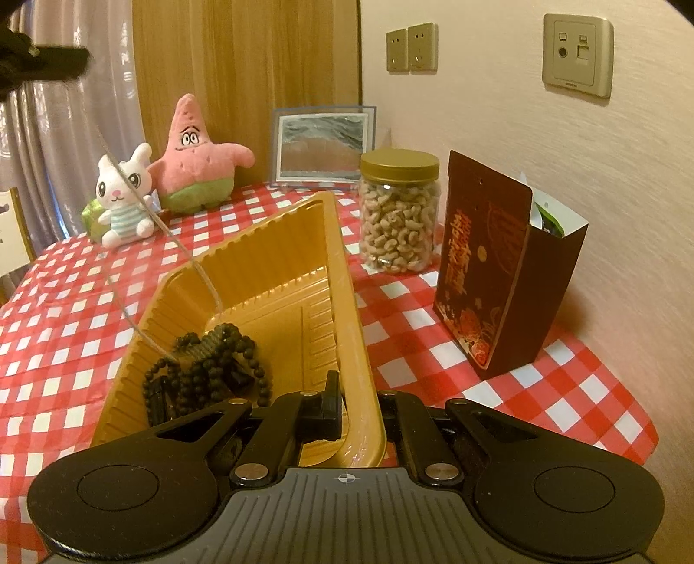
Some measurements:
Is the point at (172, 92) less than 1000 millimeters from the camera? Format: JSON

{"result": true}

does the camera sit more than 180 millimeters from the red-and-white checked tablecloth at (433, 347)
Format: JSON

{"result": true}

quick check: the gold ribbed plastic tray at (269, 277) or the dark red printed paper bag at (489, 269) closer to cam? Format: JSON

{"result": "dark red printed paper bag"}

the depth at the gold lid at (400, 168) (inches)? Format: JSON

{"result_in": 12.5}

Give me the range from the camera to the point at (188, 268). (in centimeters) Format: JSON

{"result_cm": 28.0}

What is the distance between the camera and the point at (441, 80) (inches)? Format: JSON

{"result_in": 15.4}

